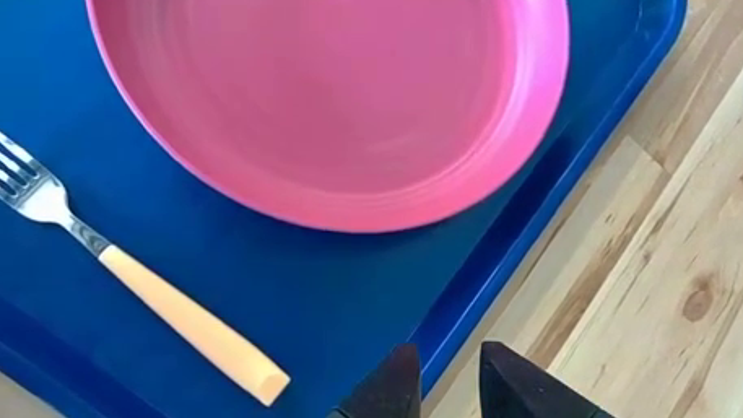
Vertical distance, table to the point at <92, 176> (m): 0.000
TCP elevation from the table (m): 0.188
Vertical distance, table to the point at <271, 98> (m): 0.016
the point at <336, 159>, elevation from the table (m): 0.017
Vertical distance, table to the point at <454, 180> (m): 0.028
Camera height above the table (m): 0.293
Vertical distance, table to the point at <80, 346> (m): 0.000
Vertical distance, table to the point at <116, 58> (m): 0.038
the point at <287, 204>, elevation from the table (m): 0.034
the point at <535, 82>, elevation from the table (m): 0.029
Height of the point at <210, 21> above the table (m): 0.017
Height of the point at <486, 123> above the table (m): 0.016
